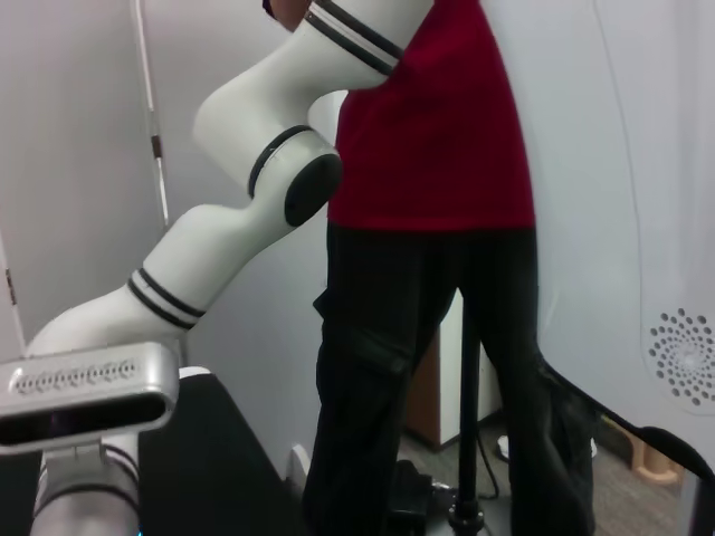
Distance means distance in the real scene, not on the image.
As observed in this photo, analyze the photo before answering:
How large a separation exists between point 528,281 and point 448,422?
3.351 feet

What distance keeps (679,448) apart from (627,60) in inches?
6.45

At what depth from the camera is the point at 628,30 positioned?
275 millimetres

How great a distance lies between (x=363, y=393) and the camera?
0.954 metres

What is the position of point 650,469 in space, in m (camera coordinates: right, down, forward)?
(0.756, 0.500, 1.730)

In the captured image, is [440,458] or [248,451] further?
[440,458]

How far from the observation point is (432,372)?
1761 mm

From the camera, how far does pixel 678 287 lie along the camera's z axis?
0.281 metres

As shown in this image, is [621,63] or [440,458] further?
[440,458]

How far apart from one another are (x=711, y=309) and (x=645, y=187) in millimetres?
56

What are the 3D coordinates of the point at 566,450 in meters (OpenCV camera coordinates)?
(0.310, 0.257, 0.981)

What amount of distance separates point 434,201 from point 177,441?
1.376 ft

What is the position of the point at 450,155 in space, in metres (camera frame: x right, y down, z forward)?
(0.124, -0.143, 0.840)

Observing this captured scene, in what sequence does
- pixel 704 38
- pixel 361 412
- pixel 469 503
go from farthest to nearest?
pixel 469 503 > pixel 361 412 > pixel 704 38

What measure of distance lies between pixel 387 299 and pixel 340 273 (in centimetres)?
7.5

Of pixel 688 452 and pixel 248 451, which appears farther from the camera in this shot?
pixel 248 451

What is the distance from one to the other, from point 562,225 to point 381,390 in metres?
0.641

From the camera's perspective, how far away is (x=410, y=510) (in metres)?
1.474

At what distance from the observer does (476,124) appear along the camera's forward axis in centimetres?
82.5

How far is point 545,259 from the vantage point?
352 millimetres

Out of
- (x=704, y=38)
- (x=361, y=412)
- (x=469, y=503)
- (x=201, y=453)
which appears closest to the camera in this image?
(x=704, y=38)

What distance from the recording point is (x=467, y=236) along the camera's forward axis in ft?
2.962

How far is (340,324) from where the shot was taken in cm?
94.3
